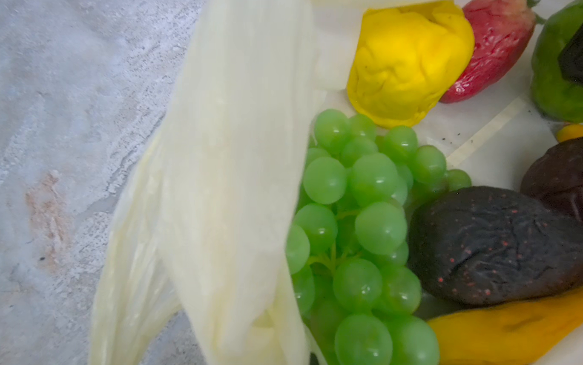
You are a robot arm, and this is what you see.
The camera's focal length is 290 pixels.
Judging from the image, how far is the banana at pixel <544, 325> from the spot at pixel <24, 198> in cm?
27.2

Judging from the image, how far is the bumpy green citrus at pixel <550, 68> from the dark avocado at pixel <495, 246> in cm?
13.4

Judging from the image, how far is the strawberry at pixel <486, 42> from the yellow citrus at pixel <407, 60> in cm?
7.5

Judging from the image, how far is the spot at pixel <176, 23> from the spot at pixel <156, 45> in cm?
2.4

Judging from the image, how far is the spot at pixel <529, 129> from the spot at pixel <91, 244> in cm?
28.8

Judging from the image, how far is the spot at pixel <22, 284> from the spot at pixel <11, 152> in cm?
7.9

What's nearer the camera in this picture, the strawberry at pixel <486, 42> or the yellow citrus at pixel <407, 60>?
yellow citrus

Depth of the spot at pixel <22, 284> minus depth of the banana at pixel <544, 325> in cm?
3.9

